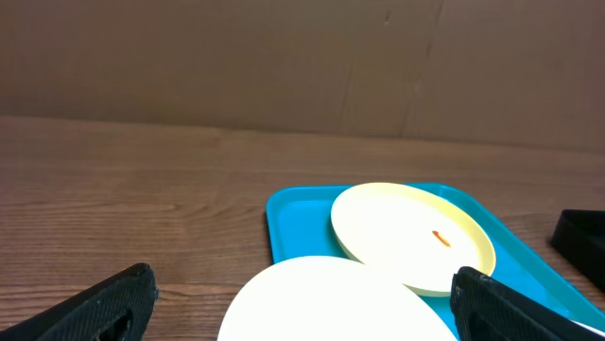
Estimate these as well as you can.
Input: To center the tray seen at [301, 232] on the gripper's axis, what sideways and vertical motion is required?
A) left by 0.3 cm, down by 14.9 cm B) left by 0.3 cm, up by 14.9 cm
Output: A)
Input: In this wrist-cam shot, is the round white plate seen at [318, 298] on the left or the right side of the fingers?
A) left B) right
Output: B)
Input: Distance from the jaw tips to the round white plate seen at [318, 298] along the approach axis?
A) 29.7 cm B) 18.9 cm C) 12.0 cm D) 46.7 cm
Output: C)
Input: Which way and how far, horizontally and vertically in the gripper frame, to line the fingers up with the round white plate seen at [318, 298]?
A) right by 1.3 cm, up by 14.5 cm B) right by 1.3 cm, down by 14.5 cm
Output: B)
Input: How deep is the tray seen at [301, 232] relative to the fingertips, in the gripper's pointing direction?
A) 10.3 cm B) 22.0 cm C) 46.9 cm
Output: B)
